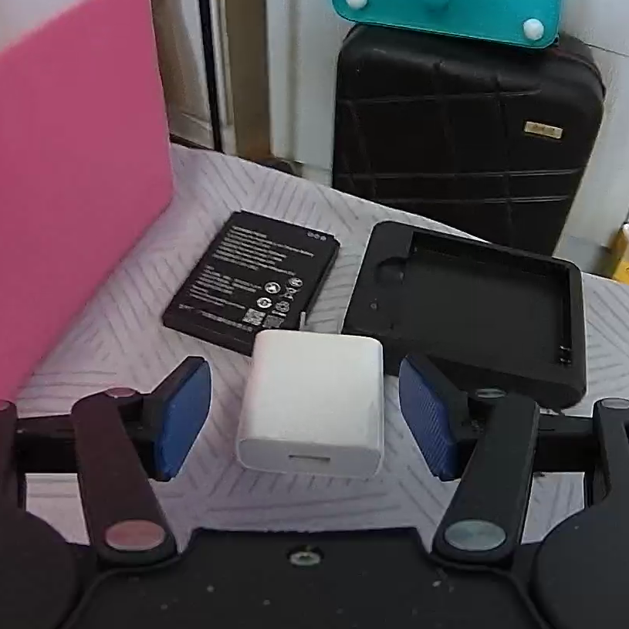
Along the camera's viewing axis, the black battery seen at (x=258, y=278) is 8.7 inches out.
Looking at the black suitcase and the white charger cube, the one further back is the black suitcase.
